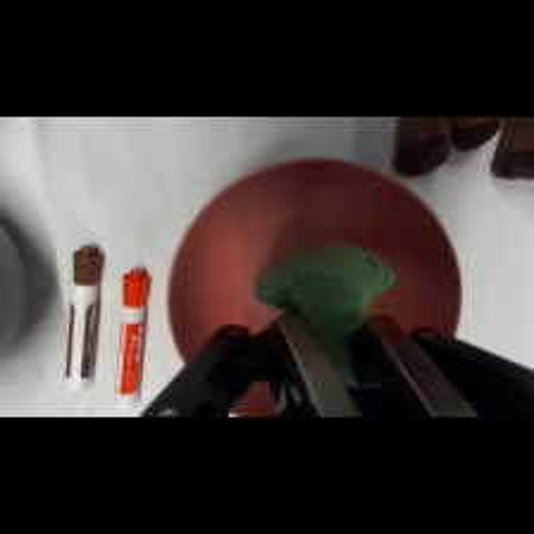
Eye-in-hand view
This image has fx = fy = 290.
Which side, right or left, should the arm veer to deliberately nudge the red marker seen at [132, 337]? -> left
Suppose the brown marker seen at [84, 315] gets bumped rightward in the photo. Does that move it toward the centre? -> yes
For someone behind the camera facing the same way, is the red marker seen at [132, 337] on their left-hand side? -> yes
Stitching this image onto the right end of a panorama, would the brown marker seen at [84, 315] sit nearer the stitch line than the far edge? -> yes
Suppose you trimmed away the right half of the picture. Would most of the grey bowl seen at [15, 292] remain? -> yes
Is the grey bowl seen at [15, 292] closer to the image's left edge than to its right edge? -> yes
